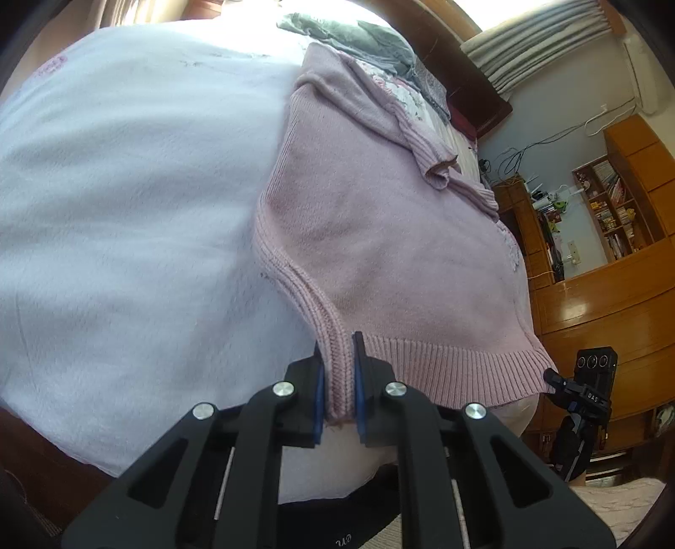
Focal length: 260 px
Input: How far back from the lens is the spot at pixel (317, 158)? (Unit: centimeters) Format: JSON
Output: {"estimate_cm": 24.5}
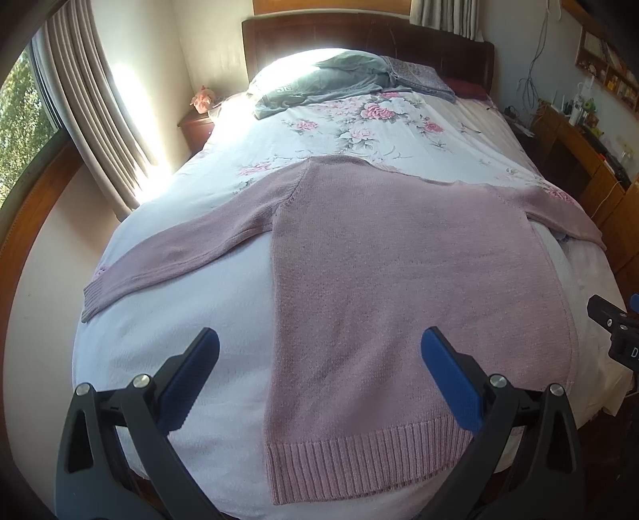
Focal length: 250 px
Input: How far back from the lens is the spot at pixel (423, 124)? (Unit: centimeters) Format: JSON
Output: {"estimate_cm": 82.8}
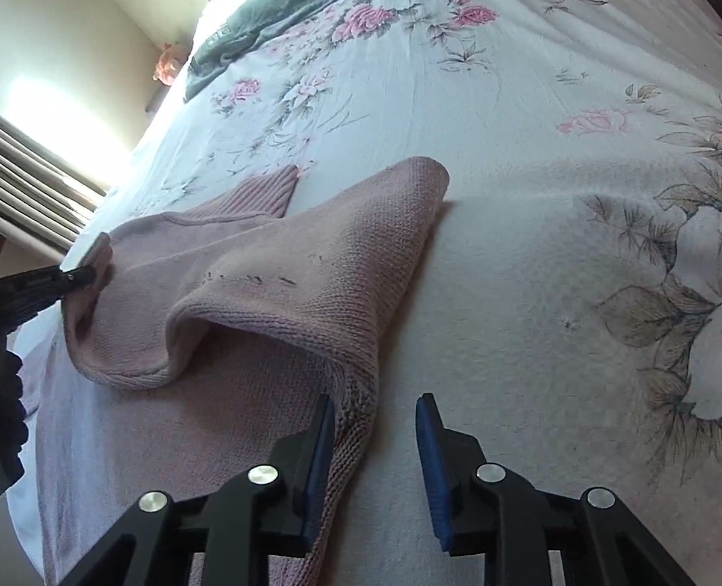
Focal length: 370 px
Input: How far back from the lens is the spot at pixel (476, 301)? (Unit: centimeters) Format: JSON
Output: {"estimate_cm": 15.7}
